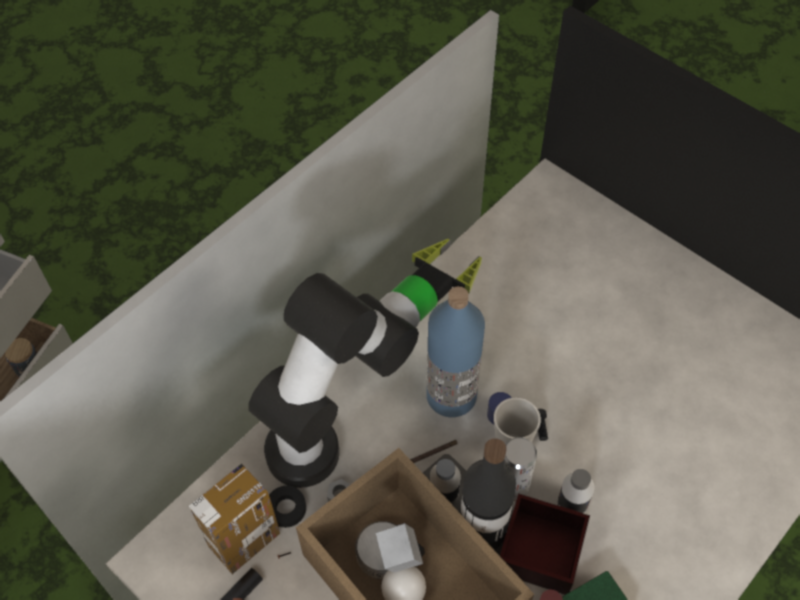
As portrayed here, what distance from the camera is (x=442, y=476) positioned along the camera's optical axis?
1569 mm

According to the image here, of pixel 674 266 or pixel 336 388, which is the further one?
pixel 674 266

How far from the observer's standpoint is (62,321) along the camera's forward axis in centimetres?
285.7

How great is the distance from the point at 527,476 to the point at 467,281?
13.62 inches

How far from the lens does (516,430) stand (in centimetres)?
170.3

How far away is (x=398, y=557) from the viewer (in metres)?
1.458

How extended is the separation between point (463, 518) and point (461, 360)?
0.788 ft

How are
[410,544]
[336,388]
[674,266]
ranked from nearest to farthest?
[410,544] < [336,388] < [674,266]

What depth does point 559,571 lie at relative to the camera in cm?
158.4

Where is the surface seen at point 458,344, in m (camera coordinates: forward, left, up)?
(1.541, -0.089, -0.067)

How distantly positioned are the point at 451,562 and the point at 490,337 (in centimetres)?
42.3

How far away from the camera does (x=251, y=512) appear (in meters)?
1.489

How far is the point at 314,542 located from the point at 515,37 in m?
2.403

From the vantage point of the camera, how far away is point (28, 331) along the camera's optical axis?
2602 mm

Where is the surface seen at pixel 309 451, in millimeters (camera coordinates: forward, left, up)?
(1622, 144, -242)

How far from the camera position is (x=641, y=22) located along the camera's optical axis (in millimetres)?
3511

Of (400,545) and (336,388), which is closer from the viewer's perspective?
(400,545)
